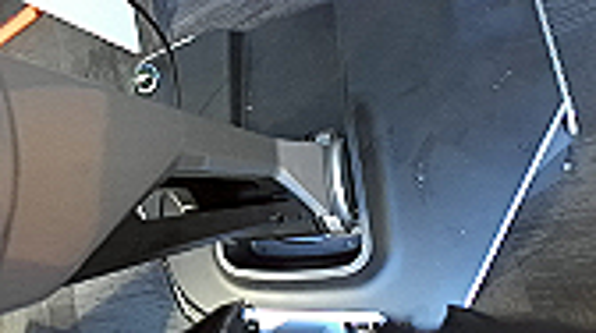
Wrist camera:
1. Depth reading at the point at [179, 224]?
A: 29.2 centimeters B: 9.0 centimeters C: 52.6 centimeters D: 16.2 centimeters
D
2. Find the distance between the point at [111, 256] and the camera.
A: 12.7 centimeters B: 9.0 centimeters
A
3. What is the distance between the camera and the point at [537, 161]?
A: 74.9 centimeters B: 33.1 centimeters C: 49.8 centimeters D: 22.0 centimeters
B
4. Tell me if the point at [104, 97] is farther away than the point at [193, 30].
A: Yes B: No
B
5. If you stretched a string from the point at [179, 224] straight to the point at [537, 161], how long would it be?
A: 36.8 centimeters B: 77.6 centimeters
A
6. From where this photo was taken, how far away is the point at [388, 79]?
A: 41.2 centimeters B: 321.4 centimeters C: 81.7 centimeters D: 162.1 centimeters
A
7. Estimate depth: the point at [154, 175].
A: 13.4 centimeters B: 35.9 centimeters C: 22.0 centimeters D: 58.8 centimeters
A
